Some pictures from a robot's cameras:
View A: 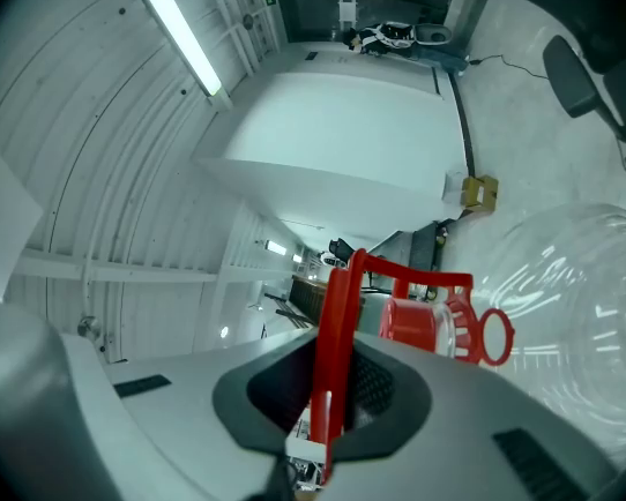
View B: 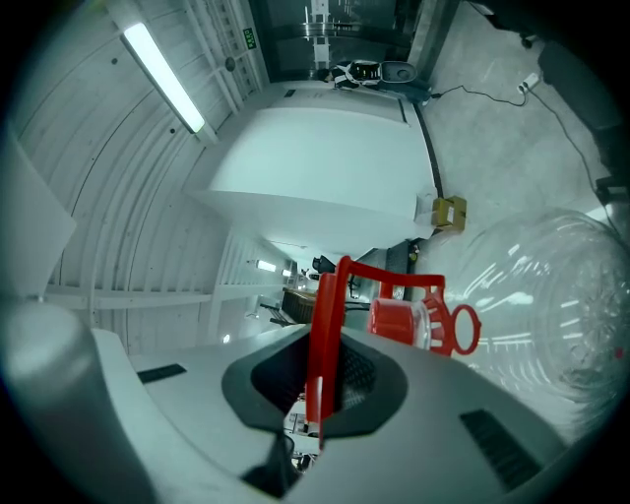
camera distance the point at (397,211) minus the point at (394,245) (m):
-0.8
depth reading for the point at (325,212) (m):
1.5
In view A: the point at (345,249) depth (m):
3.3
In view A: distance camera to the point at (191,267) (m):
2.2
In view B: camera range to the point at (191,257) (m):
1.8
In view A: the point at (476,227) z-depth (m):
1.2
